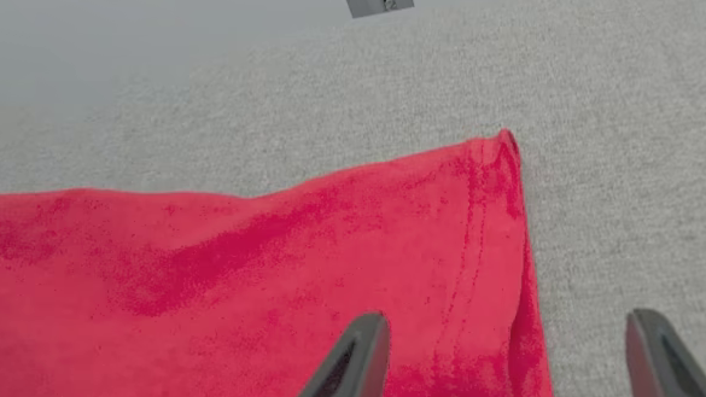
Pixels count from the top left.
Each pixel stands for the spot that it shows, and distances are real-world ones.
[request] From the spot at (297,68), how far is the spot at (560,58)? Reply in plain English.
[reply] The distance from the spot at (297,68) to the spot at (560,58) is 0.129 m.
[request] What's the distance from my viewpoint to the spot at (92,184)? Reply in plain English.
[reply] The estimated depth of the spot at (92,184) from the camera is 0.264 m.
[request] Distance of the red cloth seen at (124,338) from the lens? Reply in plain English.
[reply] The distance between the lens and the red cloth seen at (124,338) is 0.174 m.
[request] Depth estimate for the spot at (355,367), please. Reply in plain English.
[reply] The camera sees the spot at (355,367) at a depth of 0.090 m.
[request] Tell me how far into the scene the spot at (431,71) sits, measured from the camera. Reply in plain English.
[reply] The estimated depth of the spot at (431,71) from the camera is 0.261 m.
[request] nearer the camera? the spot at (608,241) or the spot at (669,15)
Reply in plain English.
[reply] When the spot at (608,241) and the spot at (669,15) are compared by distance to the camera, the closer is the spot at (608,241).
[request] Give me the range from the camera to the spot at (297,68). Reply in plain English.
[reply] In this image, the depth of the spot at (297,68) is roughly 0.306 m.
